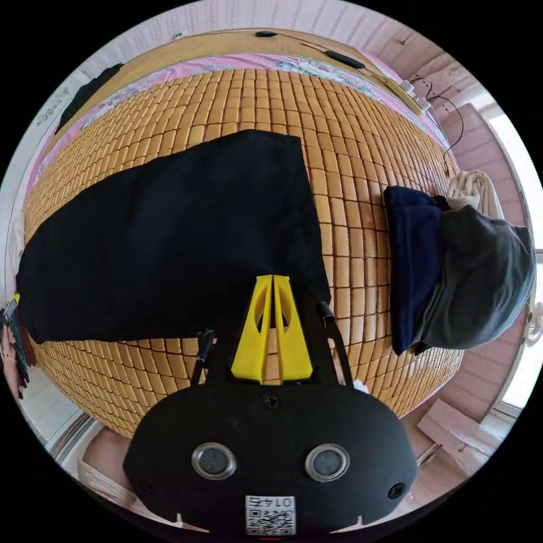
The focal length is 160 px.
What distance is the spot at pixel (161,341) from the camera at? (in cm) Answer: Around 17.3 cm.
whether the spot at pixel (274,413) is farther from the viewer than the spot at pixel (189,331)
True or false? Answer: false
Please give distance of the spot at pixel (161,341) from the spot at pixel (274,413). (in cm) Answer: That's roughly 20.5 cm.
